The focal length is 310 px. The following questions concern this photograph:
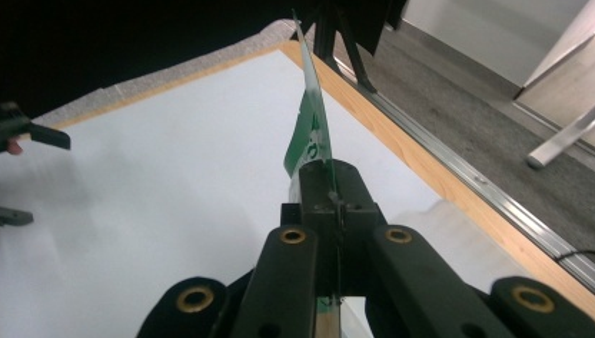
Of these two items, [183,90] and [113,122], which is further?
[183,90]

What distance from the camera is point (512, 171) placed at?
1.216 meters

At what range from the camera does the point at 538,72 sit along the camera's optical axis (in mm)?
1379

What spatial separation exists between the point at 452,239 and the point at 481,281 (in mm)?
47

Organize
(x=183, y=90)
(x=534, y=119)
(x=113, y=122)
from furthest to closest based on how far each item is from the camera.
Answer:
(x=534, y=119), (x=183, y=90), (x=113, y=122)

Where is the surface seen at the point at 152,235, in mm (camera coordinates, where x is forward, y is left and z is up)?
(372, 174, -80)

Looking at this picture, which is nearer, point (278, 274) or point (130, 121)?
point (278, 274)

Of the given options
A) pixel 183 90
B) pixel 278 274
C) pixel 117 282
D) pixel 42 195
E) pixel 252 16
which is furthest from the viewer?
pixel 252 16

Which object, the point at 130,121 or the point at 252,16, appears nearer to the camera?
the point at 130,121

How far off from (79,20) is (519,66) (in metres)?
1.672

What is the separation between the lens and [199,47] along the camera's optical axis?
118.9 cm

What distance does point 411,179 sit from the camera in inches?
16.94

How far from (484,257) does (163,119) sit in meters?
0.455

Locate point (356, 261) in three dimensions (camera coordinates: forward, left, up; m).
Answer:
(0.082, -0.016, -0.024)

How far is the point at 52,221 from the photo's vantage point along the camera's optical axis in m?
0.379

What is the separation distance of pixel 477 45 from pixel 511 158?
1.887 ft

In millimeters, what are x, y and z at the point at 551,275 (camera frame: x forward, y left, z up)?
(374, -308, -129)

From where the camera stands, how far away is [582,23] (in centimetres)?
127.4

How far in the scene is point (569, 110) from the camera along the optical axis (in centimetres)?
140.8

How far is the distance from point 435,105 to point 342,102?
1056mm

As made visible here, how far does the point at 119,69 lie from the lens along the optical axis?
104.5 cm

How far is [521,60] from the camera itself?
52.90 inches

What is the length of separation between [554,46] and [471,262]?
138.7 cm
